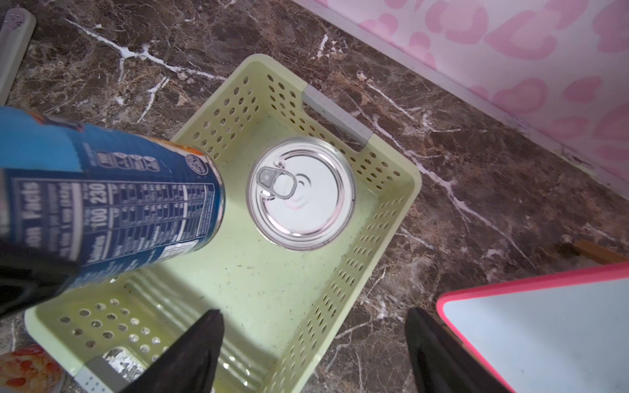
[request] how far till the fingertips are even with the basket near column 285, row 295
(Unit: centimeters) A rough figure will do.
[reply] In the gripper's forward direction, the gap from the tips to the basket near column 285, row 295 measures 12 centimeters.
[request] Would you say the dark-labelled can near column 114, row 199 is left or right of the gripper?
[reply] To reach the dark-labelled can near column 114, row 199, the hand has to go left.
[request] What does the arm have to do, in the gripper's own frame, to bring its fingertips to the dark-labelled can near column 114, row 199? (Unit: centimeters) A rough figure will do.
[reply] The TCP reaches the dark-labelled can near column 114, row 199 after a tool-frame translation of 8 centimeters to the left, 5 centimeters up and 1 centimeter forward.
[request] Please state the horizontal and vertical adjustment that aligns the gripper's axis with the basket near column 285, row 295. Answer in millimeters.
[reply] In the gripper frame, pointing the fingers straight at the basket near column 285, row 295 calls for a shift of 33 millimeters to the left and 127 millimeters down.
